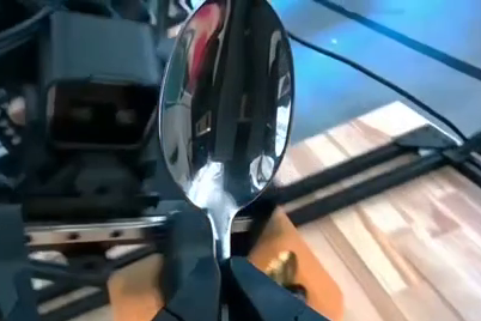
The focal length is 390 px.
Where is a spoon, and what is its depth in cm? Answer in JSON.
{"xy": [225, 103], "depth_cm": 11.2}
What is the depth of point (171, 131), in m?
0.115
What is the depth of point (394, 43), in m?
2.595
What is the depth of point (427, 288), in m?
0.442
